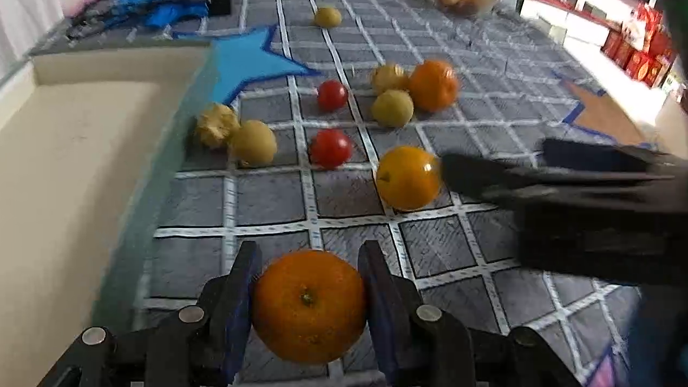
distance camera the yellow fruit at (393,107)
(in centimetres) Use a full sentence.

The yellow fruit at (393,107) is at a depth of 21.2 centimetres.

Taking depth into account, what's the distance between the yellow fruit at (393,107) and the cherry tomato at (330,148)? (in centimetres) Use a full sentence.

The yellow fruit at (393,107) and the cherry tomato at (330,148) sit about 5.9 centimetres from each other.

